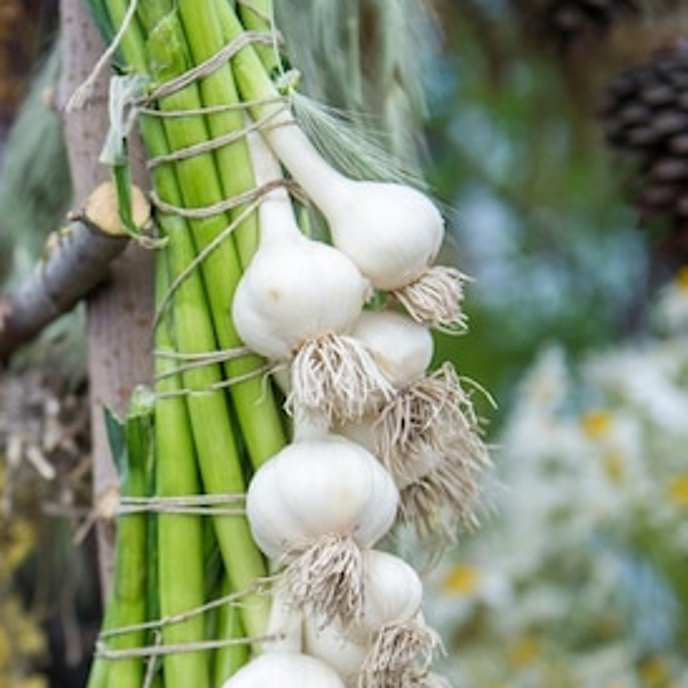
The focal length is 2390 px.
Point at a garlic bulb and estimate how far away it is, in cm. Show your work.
Position in the image: (322, 518)
Edges: (320, 438), (325, 618)
Apparent span = √((325 − 320)² + (618 − 438)²) = 180 px
Real span ≈ 5.3 cm
Depth = focal length × real span ÷ apparent span = 2390 × 5.3 ÷ 180 = 70.4 cm
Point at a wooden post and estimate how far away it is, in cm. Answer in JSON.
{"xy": [129, 272], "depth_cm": 81.0}
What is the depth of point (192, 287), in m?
0.75
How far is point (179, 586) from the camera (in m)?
0.75
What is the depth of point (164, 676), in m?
0.77
